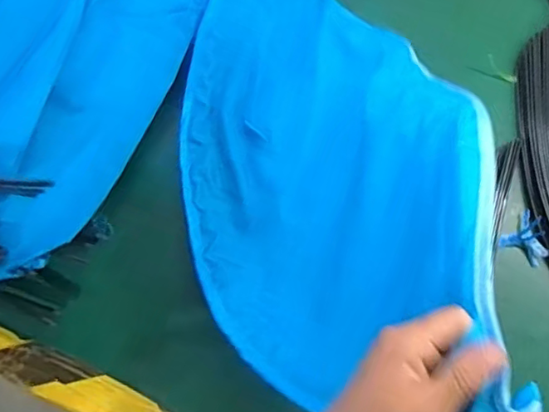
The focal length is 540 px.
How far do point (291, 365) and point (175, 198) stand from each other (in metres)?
0.241

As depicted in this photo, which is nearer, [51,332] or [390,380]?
[390,380]

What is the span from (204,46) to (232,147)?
0.127m

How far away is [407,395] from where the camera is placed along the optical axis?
0.318 meters

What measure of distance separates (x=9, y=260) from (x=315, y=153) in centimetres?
30.8

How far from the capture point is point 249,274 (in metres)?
0.605

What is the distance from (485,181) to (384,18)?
384 mm

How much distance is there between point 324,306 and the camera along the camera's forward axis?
541mm

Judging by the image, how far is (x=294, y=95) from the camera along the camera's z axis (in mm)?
633

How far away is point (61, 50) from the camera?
59.6 centimetres

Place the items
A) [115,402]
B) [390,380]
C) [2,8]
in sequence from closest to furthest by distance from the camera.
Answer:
[390,380], [2,8], [115,402]

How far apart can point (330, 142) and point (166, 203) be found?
0.672 feet

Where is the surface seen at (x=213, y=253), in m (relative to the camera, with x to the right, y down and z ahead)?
(-0.059, 0.047, 0.628)

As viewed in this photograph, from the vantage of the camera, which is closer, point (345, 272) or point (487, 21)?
point (345, 272)

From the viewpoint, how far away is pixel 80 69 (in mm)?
621

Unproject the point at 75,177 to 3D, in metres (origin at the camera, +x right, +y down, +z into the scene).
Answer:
(-0.200, -0.036, 0.628)

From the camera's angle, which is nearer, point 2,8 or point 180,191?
point 2,8

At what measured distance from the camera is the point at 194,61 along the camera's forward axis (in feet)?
2.164

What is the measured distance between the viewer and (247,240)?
621mm

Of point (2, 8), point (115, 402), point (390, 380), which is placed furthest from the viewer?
point (115, 402)

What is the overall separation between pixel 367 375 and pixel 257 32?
0.448m

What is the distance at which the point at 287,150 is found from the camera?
0.622 meters

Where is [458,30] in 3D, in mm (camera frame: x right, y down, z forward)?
(252, -242, 689)
